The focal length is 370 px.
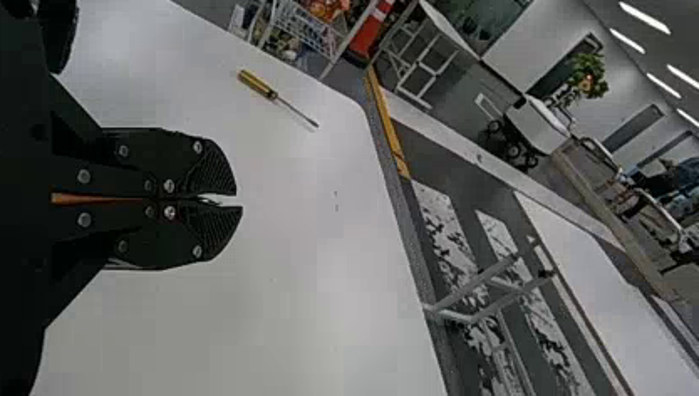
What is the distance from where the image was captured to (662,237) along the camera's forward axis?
5.26 metres

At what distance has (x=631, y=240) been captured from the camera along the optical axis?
514.3 cm

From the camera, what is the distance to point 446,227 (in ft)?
7.93

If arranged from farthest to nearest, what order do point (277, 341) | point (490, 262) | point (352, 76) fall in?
1. point (352, 76)
2. point (490, 262)
3. point (277, 341)

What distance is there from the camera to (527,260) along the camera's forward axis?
2884 mm

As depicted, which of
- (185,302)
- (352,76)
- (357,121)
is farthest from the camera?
(352,76)

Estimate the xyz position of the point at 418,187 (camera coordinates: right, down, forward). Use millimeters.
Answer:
(483, -77, 2552)

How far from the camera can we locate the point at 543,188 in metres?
4.69

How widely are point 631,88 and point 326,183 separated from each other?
8.12 m

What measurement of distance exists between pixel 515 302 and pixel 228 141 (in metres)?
2.29

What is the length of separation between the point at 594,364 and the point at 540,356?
65.9 centimetres

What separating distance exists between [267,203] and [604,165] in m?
7.21

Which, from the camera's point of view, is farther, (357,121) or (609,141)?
(609,141)

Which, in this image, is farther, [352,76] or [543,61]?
[543,61]

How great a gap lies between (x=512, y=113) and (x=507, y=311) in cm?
314.6

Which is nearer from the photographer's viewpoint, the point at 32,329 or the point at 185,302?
the point at 32,329

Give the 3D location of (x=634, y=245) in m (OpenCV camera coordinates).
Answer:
(4.084, 0.685, 5.104)

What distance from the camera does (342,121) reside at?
2.753ft

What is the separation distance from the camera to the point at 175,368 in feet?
1.07

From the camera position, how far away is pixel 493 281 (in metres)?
1.54

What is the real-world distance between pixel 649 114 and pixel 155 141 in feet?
28.54

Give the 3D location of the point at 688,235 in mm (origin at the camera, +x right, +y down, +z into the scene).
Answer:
(4979, 555, 5226)

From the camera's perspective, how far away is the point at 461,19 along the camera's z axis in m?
6.17
